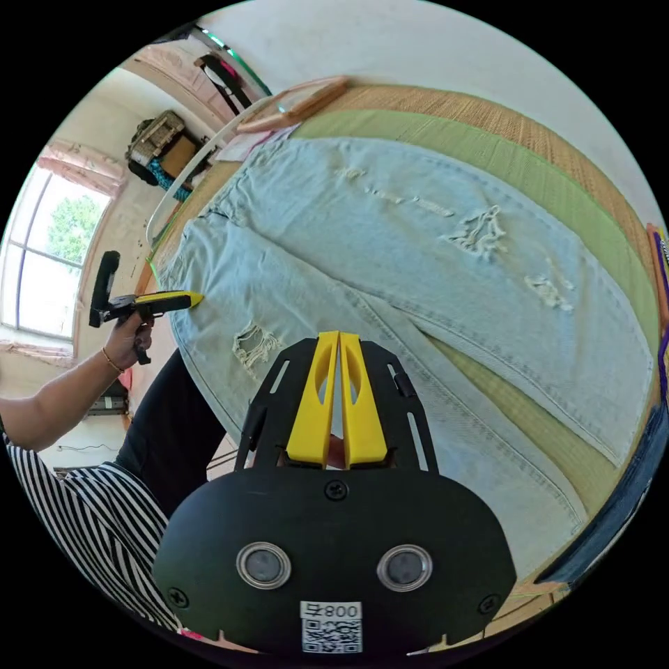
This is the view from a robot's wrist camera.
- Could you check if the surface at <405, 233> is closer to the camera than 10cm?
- Nope.
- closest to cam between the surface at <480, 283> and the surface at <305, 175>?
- The surface at <480, 283>.
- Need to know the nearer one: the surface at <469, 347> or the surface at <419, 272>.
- The surface at <469, 347>.
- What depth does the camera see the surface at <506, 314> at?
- ~14.9cm.
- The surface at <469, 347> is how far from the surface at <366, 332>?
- ~10.2cm.
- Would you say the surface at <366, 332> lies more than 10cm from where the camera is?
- Yep.
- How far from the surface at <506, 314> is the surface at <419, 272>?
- ~10.0cm.
